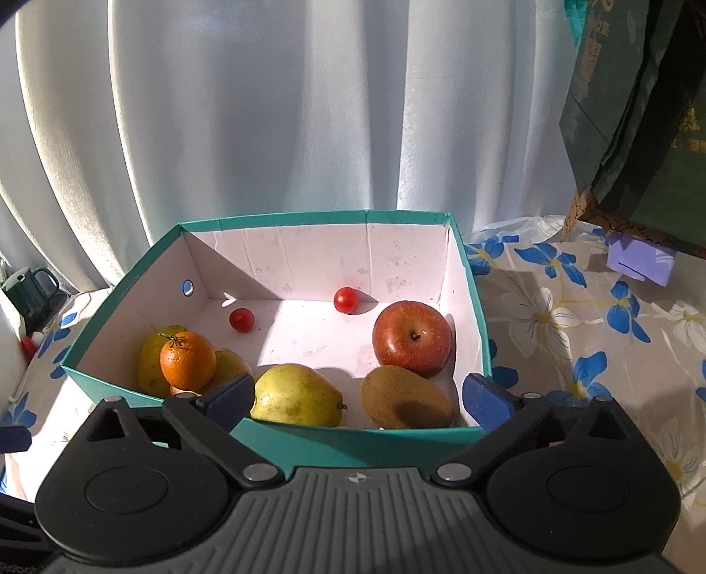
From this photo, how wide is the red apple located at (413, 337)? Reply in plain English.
Just about 65 mm.
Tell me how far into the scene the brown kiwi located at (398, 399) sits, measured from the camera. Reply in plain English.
It's roughly 223 mm from the lens.
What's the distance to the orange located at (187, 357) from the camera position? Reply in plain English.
194 mm or so.
